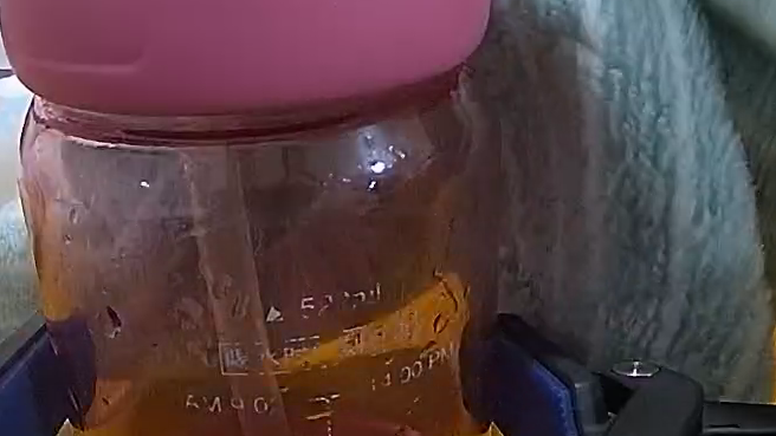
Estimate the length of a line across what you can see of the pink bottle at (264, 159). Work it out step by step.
Physical span ≈ 6.8 cm
Endpoints: (23, 141), (493, 176)
Apparent span = √((493 - 23)² + (176 - 141)²) = 471 px
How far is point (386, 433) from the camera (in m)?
0.123
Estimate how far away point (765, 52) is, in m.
0.126
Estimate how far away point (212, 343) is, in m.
0.118
